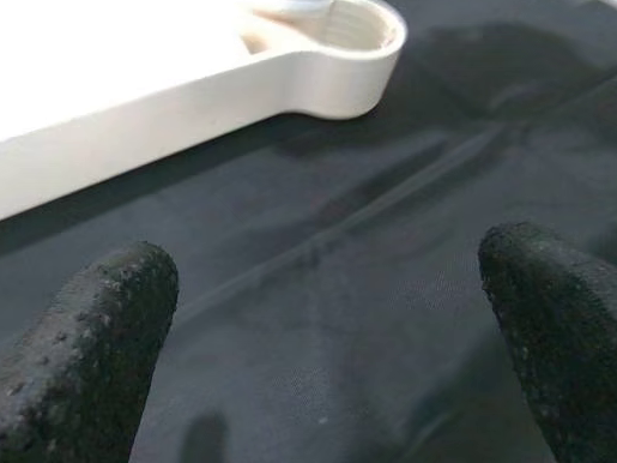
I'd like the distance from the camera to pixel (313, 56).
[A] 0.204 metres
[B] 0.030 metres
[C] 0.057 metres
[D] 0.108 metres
A
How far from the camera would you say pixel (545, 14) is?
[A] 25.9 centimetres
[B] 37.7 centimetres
B
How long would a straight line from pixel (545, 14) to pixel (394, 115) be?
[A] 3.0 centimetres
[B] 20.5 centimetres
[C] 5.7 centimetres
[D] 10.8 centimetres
B
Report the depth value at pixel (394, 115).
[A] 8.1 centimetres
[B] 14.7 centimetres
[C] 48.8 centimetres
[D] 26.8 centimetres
D
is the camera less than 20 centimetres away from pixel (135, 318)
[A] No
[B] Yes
B
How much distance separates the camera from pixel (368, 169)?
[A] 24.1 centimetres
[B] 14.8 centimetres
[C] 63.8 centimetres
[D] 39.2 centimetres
A
